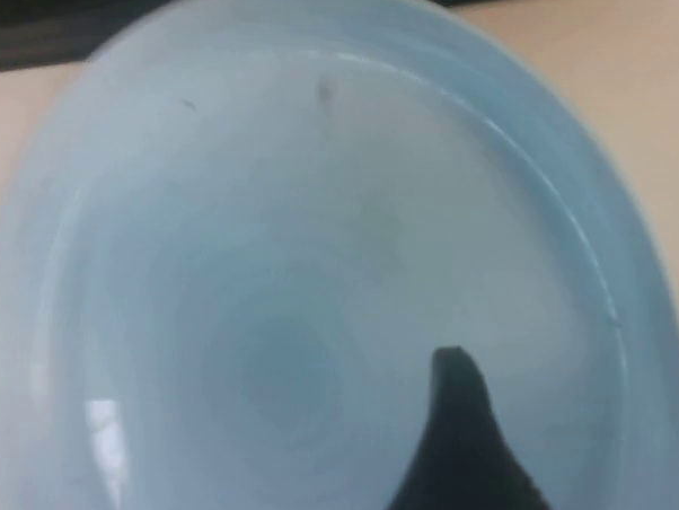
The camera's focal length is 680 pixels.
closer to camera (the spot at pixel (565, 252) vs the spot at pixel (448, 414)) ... spot at pixel (448, 414)
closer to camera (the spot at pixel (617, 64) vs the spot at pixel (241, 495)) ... spot at pixel (617, 64)
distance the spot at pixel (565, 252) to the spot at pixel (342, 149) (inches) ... 2.5
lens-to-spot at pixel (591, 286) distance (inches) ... 6.3
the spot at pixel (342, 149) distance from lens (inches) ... 7.2
